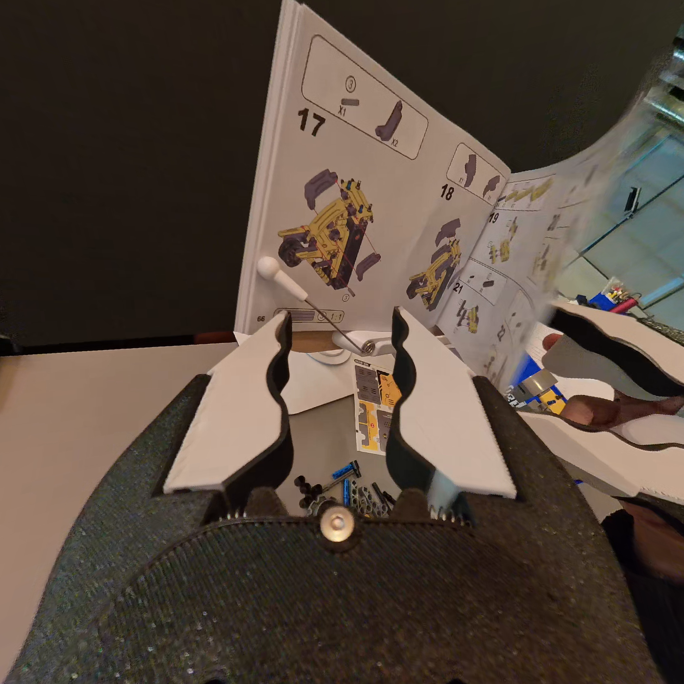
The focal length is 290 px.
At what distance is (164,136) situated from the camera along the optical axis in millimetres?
95

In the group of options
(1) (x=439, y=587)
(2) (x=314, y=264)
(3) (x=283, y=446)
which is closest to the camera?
(1) (x=439, y=587)

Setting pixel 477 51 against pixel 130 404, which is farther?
pixel 130 404

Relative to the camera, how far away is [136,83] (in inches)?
3.38

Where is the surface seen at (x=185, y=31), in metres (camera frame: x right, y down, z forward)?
(-0.047, -0.092, 0.085)

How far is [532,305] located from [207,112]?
16.8cm

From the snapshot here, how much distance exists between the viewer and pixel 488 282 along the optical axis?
0.195 metres

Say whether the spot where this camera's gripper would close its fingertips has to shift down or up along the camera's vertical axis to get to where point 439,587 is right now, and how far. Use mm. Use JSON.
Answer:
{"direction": "down", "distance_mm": 52}

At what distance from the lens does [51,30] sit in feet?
0.240

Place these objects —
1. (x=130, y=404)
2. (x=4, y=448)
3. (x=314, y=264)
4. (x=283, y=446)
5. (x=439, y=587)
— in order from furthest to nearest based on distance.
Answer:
(x=130, y=404) → (x=4, y=448) → (x=314, y=264) → (x=283, y=446) → (x=439, y=587)

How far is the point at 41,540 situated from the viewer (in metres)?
0.164

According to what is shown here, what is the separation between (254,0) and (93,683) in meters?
0.158

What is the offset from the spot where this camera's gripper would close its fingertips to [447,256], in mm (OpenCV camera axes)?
(75, -47, 52)

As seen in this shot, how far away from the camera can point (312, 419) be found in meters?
0.307

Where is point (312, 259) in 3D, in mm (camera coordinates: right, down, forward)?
(-15, -43, 149)

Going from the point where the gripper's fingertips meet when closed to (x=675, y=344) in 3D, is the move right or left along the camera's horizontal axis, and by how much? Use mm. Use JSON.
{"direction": "right", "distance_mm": 182}

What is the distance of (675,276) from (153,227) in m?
7.665

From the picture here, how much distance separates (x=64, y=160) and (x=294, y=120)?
0.077 m

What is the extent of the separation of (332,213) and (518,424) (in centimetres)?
11.9

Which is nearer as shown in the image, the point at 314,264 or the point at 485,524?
the point at 485,524

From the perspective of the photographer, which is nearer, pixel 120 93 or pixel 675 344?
pixel 120 93

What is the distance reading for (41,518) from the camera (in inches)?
6.65

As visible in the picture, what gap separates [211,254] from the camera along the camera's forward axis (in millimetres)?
123

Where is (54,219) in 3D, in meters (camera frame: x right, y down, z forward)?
(-0.092, -0.039, 0.092)

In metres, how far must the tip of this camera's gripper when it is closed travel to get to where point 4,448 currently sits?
0.225

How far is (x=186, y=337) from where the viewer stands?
0.955 feet

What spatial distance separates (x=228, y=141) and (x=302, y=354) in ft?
0.852
